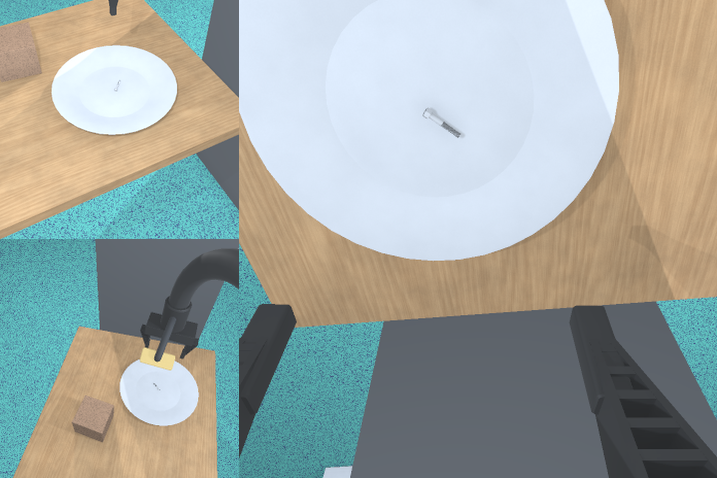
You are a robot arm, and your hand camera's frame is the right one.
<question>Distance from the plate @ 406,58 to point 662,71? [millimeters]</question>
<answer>Close to 169 mm.</answer>
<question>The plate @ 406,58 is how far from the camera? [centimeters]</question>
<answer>Its depth is about 26.4 cm.</answer>
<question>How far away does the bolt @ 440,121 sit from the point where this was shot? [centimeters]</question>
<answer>Looks like 28.4 cm.</answer>
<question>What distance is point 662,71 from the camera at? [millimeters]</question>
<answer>That's 276 mm.</answer>
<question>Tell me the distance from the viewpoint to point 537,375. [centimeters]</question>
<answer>Roughly 69.5 cm from the viewpoint.</answer>
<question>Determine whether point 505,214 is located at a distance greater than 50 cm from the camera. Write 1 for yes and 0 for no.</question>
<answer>0</answer>
